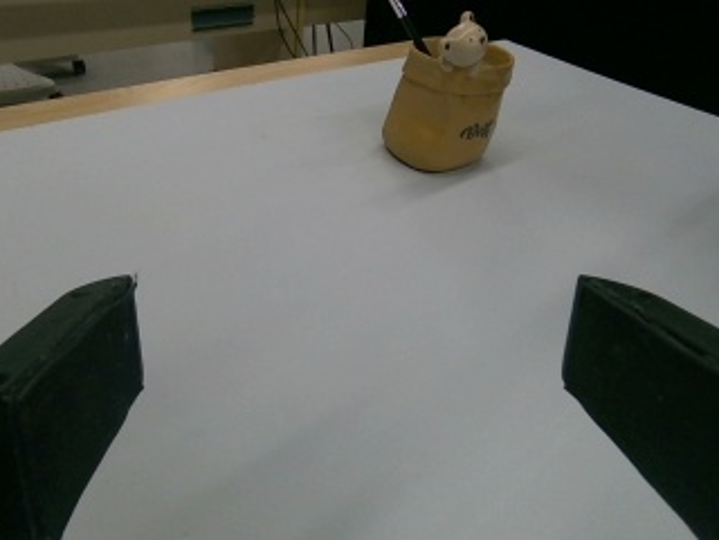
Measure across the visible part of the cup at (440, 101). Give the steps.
Actual span ≈ 7.2 cm
Edge pixels: (398, 87), (494, 119)
Apparent span = √((494 − 398)² + (119 − 87)²) = 101 px
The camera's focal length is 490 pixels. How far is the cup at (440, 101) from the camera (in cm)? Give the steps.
Distance = focal length × actual span ÷ apparent span = 490 × 7.2 ÷ 101 = 34.9 cm
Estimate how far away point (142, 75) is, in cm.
201.6
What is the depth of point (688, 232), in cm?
33.0
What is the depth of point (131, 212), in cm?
30.1
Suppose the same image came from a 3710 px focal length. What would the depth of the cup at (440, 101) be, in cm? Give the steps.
Distance = focal length × actual span ÷ apparent span = 3710 × 7.2 ÷ 101 = 264.5 cm
